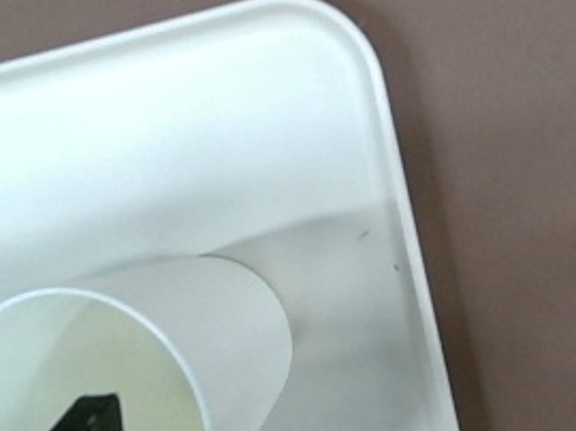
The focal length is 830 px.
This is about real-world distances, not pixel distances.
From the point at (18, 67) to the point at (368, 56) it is 126 millimeters.
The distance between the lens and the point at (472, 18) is 247 millimeters.
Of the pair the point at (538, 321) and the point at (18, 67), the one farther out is the point at (18, 67).
